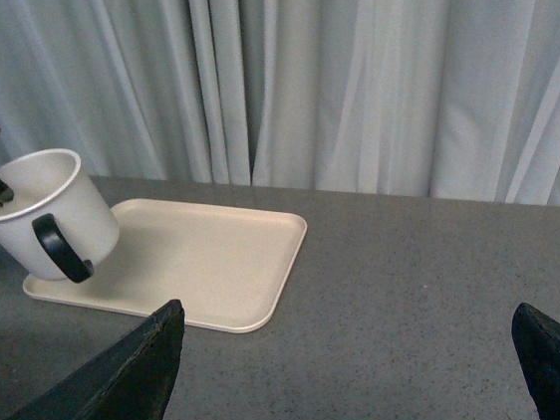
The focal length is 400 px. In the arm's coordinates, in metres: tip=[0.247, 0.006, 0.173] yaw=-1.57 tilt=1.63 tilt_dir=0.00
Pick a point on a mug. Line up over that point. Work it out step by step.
Mug: at (47, 225)
Spot straight below the gripper: below the picture
Gap right in the picture ~ -0.231 m
Gap up in the picture ~ 0.209 m
Picture right, in the arm's axes = (cos(yaw), sin(yaw)) = (cos(-1.57), sin(-1.57)) = (0.001, -1.000)
Picture up, in the arm's axes = (-sin(yaw), cos(yaw)) = (1.000, 0.001)
Move = gap right * picture right + gap up * picture up = -0.231 * (0.001, -1.000) + 0.209 * (1.000, 0.001) = (0.209, 0.231) m
New position = tip + move = (0.247, 0.006) + (0.209, 0.231) = (0.456, 0.237) m
Length of the move = sqrt(0.209**2 + 0.231**2) = 0.312 m
Lined up before the move (within 0.02 m)? 0.312 >= 0.02, so no
